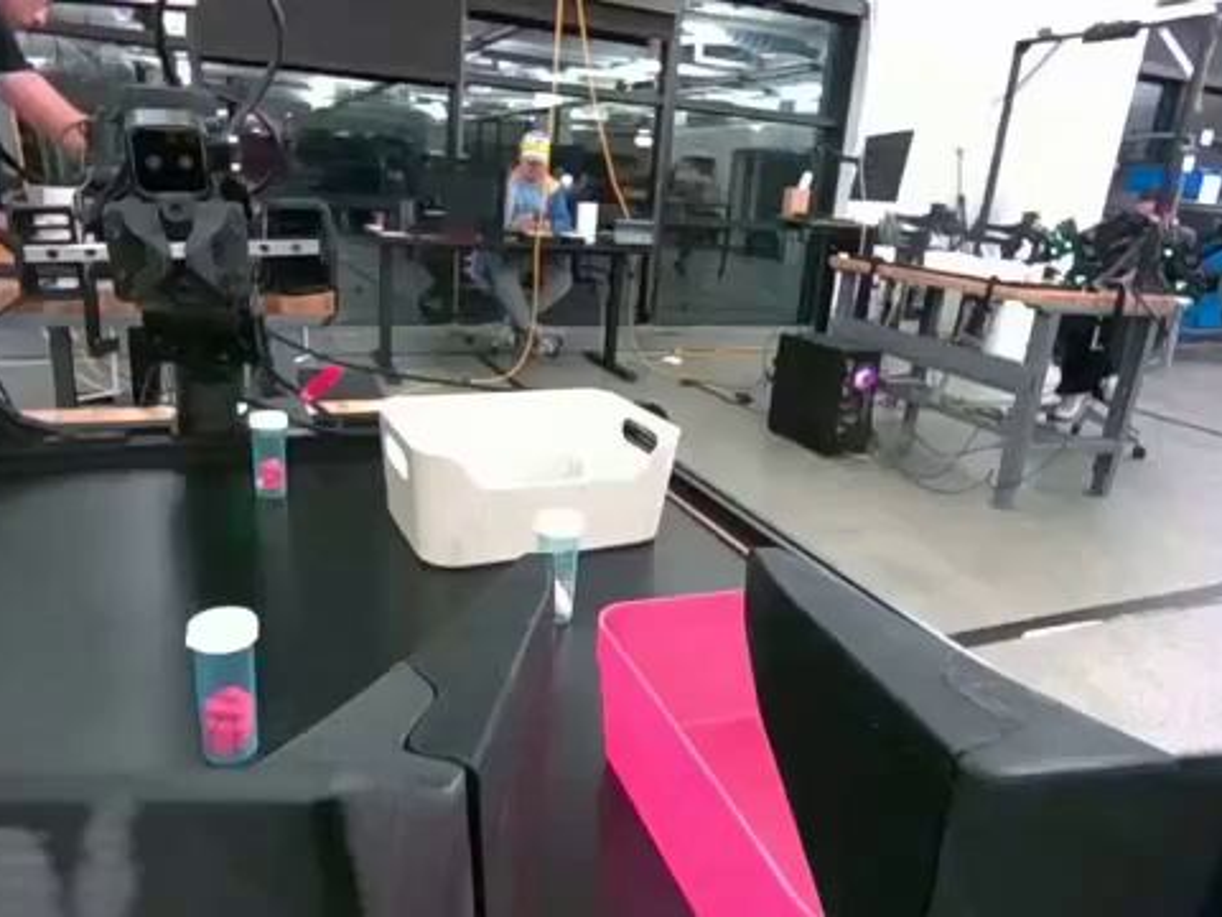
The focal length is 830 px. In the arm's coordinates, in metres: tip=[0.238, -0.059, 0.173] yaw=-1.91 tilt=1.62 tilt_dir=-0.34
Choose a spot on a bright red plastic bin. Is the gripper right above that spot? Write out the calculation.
Bright red plastic bin: pixel (686, 739)
Going straight down, the gripper lands: below the image
Gap right in the image ≈ 0.036 m
Gap up in the image ≈ 0.145 m
Image right, in the arm's axes = (cos(yaw), sin(yaw)) = (cos(-1.91), sin(-1.91)) = (-0.333, -0.943)
Image up, in the arm's axes = (-sin(yaw), cos(yaw)) = (0.943, -0.333)
Move = gap right · image right + gap up · image up = 0.036 · (-0.333, -0.943) + 0.145 · (0.943, -0.333) = (0.125, -0.082) m
Target = tip + move = (0.238, -0.059) + (0.125, -0.082) = (0.363, -0.141) m
Length of the move = √(0.125² + (-0.082)²) = 0.149 m
Lined up (within 0.02 m)? 0.149 ≥ 0.02, so no
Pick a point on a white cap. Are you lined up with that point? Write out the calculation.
White cap: pixel (222, 627)
Going straight down, the gripper lands: below the image
Gap right in the image ≈ -0.149 m
Gap up in the image ≈ 0.204 m
Image right, in the arm's axes = (cos(yaw), sin(yaw)) = (cos(-1.91), sin(-1.91)) = (-0.333, -0.943)
Image up, in the arm's axes = (-sin(yaw), cos(yaw)) = (0.943, -0.333)
Move = gap right · image right + gap up · image up = -0.149 · (-0.333, -0.943) + 0.204 · (0.943, -0.333) = (0.242, 0.073) m
Target = tip + move = (0.238, -0.059) + (0.242, 0.073) = (0.480, 0.014) m
Length of the move = √(0.242² + 0.073²) = 0.253 m
Lined up (within 0.02 m)? 0.253 ≥ 0.02, so no
